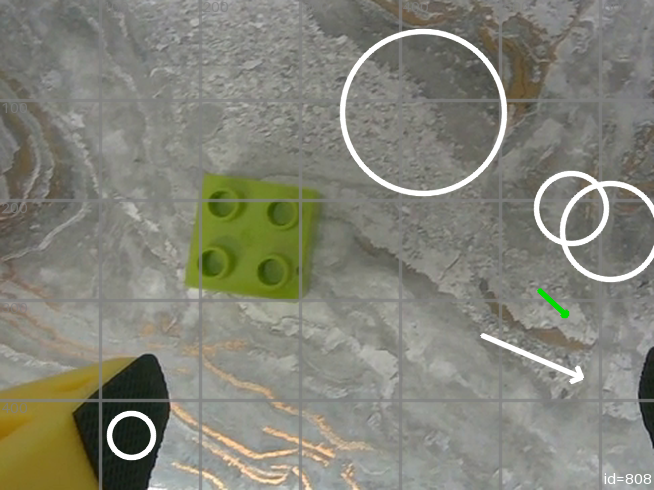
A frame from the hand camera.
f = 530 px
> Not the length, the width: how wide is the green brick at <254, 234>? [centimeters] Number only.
3.2
